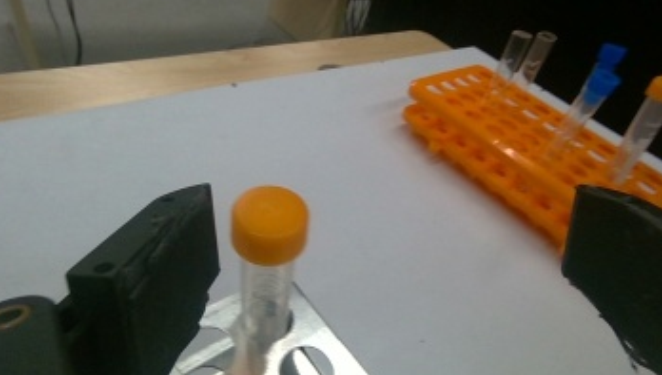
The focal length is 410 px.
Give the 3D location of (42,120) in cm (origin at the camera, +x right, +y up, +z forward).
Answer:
(-20.7, 4.8, 30.6)

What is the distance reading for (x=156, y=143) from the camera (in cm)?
31.2

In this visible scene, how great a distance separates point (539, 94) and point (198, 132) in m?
0.431

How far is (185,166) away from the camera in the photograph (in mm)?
300

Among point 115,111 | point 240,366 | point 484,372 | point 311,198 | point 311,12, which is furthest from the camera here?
point 311,12

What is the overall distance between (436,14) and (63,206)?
136.3cm

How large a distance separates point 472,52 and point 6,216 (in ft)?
1.865

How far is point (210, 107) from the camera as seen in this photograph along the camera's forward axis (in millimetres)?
361

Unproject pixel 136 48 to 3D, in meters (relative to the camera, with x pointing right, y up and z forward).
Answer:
(-0.783, 0.558, 1.702)

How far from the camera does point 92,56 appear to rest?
5.215 feet

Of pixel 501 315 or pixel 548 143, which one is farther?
pixel 548 143

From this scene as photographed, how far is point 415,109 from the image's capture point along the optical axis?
0.391 m

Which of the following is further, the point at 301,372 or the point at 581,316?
the point at 581,316

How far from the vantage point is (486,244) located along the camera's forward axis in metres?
0.304

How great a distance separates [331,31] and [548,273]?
68.31 inches

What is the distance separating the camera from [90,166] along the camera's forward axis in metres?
0.281

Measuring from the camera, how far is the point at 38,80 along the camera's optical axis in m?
0.373

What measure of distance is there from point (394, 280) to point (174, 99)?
0.240 m

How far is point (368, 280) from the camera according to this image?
0.258m

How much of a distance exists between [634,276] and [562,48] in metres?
1.217

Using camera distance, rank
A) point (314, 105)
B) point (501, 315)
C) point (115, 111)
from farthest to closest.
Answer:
point (314, 105) → point (115, 111) → point (501, 315)

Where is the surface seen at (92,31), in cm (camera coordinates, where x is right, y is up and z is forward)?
(-96.9, 63.4, 172.5)
